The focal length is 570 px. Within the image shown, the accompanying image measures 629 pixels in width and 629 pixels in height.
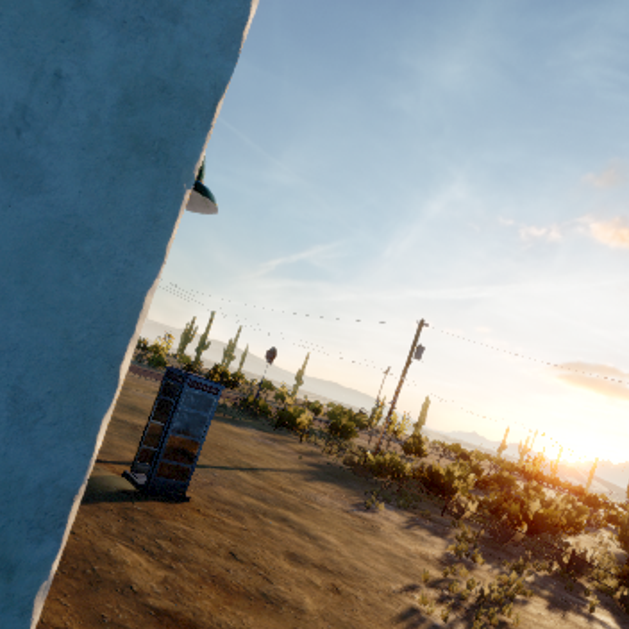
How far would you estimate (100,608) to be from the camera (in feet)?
20.2

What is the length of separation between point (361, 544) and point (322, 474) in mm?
9298

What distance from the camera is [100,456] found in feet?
43.6

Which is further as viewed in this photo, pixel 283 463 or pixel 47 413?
pixel 283 463

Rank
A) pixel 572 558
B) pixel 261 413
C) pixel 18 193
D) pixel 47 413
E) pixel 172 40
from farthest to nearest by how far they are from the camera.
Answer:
pixel 261 413 > pixel 572 558 > pixel 172 40 > pixel 47 413 > pixel 18 193

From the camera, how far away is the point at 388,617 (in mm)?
9806

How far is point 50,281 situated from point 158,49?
0.77 m

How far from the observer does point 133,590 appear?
22.6ft

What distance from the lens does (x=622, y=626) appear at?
16231mm

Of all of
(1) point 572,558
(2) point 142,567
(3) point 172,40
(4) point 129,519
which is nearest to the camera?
(3) point 172,40

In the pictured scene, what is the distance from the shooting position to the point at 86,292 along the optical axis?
1657 millimetres

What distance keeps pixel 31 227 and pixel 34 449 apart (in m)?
0.66

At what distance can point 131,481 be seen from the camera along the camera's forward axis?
11.8 metres

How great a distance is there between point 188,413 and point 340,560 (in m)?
4.57

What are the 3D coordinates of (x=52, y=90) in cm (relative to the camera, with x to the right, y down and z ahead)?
(-73, -62, 154)

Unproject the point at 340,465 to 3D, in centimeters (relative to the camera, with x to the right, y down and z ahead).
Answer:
(109, 775, 2893)

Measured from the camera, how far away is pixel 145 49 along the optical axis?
1.71 m

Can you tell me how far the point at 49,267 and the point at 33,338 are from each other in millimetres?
214

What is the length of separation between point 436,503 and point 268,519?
13.4 m

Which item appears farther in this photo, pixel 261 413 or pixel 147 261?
pixel 261 413

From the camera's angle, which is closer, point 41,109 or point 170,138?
point 41,109

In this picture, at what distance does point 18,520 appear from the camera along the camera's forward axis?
5.18 feet

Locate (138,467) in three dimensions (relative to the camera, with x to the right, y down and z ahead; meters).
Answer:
(-4.05, 3.50, 12.31)
